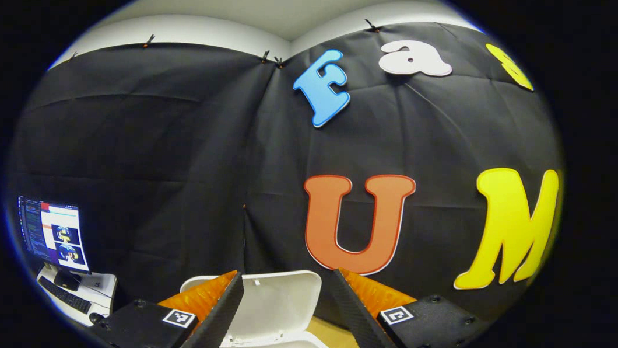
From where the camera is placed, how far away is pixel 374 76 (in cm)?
50.7

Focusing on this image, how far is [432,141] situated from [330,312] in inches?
23.96

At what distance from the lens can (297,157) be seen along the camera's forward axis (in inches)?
24.74

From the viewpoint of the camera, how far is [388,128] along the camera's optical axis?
0.464m

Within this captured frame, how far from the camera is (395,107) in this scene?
455 mm

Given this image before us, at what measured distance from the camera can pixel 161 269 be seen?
48.8cm

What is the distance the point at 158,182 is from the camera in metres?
0.535

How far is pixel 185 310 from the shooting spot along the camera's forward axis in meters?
0.055

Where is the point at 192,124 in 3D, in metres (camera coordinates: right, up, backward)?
(-0.455, 0.238, -0.614)

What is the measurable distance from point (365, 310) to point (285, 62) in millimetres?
1044

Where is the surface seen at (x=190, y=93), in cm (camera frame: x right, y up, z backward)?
(-47.7, 40.1, -59.7)

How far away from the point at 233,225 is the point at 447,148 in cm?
76.7

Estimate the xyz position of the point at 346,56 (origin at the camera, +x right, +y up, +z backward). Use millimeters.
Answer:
(156, 521, -583)

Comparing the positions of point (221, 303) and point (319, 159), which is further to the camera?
point (319, 159)

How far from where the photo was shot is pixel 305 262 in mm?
505

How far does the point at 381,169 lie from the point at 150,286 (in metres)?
1.045

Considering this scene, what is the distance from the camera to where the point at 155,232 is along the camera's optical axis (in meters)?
0.507

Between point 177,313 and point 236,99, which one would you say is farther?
point 236,99

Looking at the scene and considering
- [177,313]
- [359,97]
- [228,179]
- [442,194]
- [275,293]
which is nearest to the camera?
[177,313]

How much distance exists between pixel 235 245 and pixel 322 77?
83.2 centimetres

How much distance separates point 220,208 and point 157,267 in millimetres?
428

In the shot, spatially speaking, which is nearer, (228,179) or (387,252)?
(387,252)

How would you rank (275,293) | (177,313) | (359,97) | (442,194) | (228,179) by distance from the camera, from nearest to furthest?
(177,313) < (275,293) < (442,194) < (359,97) < (228,179)
